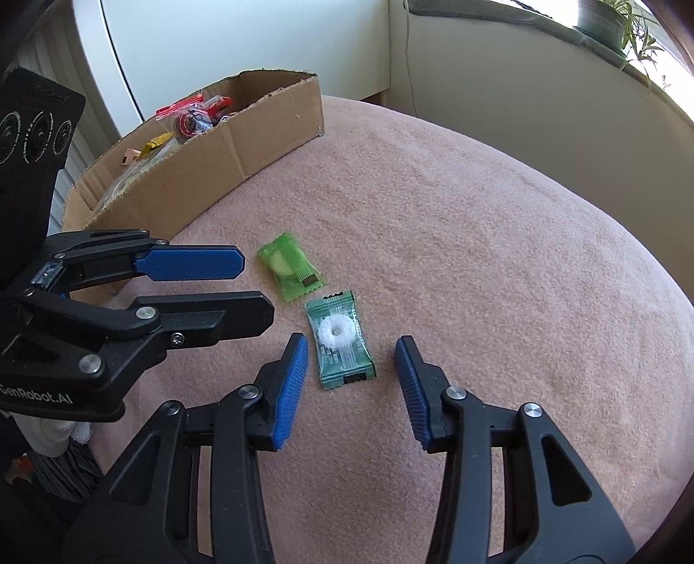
how far the spot at x=311, y=444 from the spot at x=266, y=374
Answer in mm. 44
Guess how far the spot at x=266, y=374 is from the lens. Answer in mm. 88
The spot at x=227, y=319 is how far from the camera (mm)? 90
Give the 3D distance separating the spot at x=386, y=383 and the spot at x=342, y=136. Answer in mm. 216
